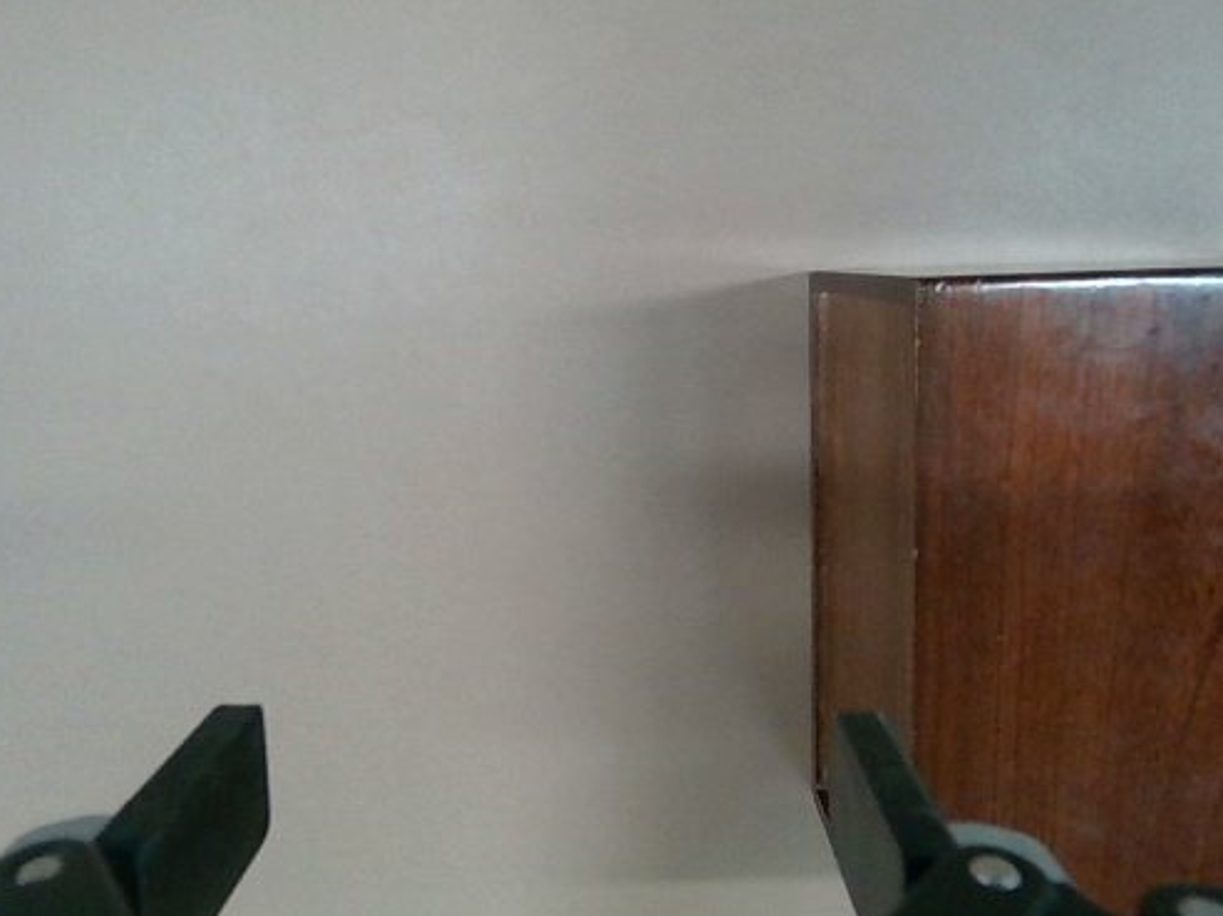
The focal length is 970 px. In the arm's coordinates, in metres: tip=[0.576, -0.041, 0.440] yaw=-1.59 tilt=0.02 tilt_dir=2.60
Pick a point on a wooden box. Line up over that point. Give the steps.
Wooden box: at (1105, 492)
Going straight down, the gripper lands at: (599, 424)
Error right in the image ~ 0.212 m
Error up in the image ~ -0.004 m
Image right, in the arm's axes = (cos(yaw), sin(yaw)) = (cos(-1.59), sin(-1.59)) = (-0.019, -1.000)
Image up, in the arm's axes = (-sin(yaw), cos(yaw)) = (1.000, -0.019)
Move = error right * image right + error up * image up = 0.212 * (-0.019, -1.000) + (-0.004) * (1.000, -0.019) = (-0.008, -0.212) m
New position = tip + move = (0.576, -0.041) + (-0.008, -0.212) = (0.568, -0.253) m
Length of the move = sqrt((-0.008)**2 + (-0.212)**2) = 0.212 m
Lined up to begin with (within 0.02 m)? 0.212 >= 0.02, so no
